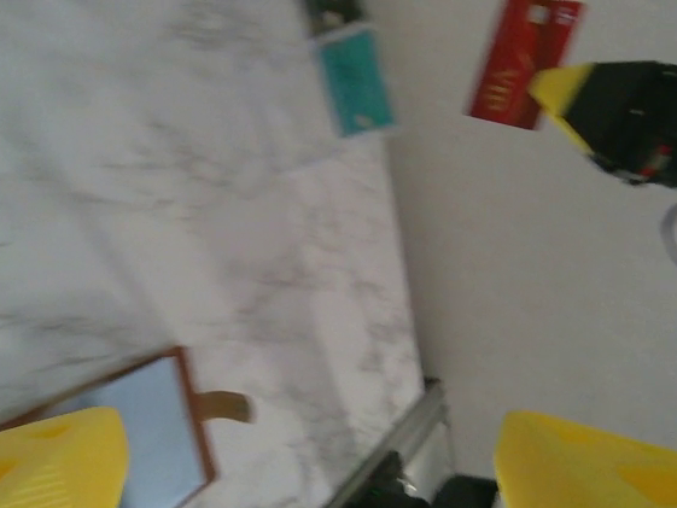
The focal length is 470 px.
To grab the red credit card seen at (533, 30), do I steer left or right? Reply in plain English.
Relative to my fingers, the red credit card seen at (533, 30) is on my right.
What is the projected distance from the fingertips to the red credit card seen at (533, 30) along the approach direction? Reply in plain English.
Along the gripper's pointing direction, the red credit card seen at (533, 30) lies ahead of the fingertips by 30.5 cm.
